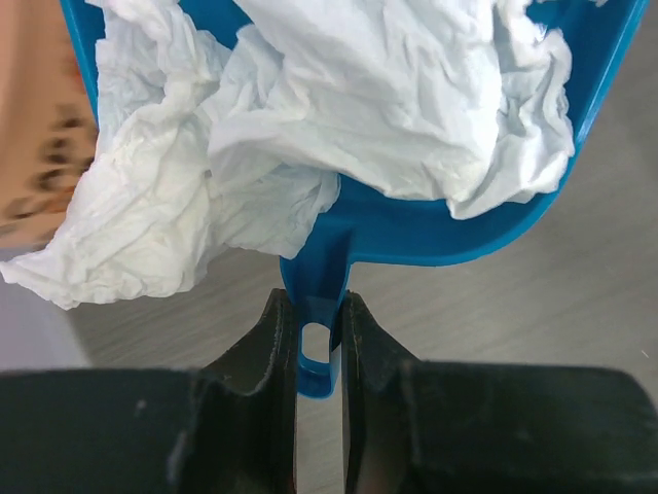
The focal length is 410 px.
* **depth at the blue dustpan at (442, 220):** 0.107 m
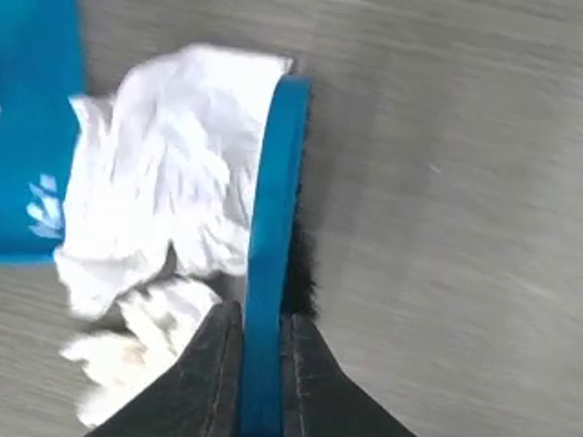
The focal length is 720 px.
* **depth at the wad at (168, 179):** 0.254 m
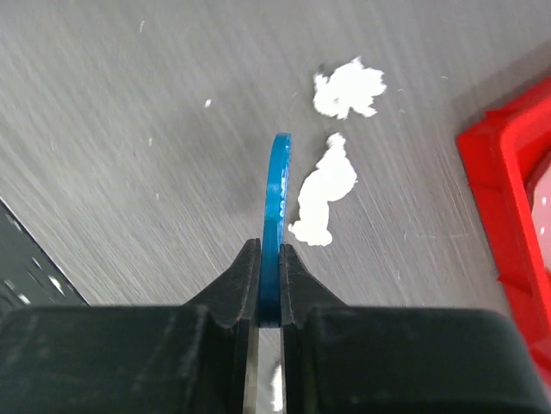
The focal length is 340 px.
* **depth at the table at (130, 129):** 0.294 m
